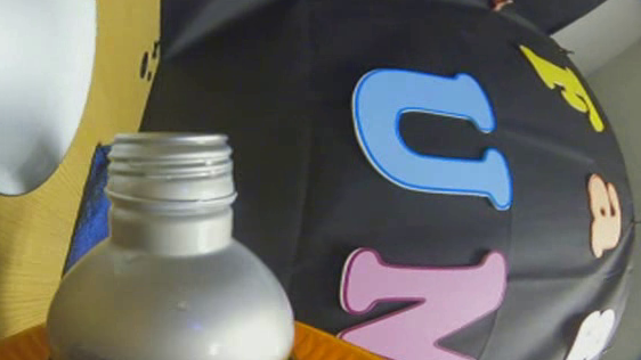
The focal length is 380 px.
Q1. depth from camera for the point at (316, 91)
Roughly is fine. Answer in a sentence.
A1. Relative to the camera, the point at (316, 91) sits at a depth of 615 mm.

Q2. How far away from the viewer does the point at (340, 132) sit? Roughly is fine. Answer in a sentence.
A2. Judging by eye, the point at (340, 132) is 594 mm from the camera.

Q3. Please tell me the depth of the point at (91, 182) as seen from the camera. Roughly is fine. Answer in a sentence.
A3. Judging by eye, the point at (91, 182) is 292 mm from the camera.

Q4. Which is the more distant of the point at (16, 346) and the point at (363, 205)? Answer in a sentence.
A4. Between the point at (16, 346) and the point at (363, 205), the one lying at greater depth is the point at (363, 205).

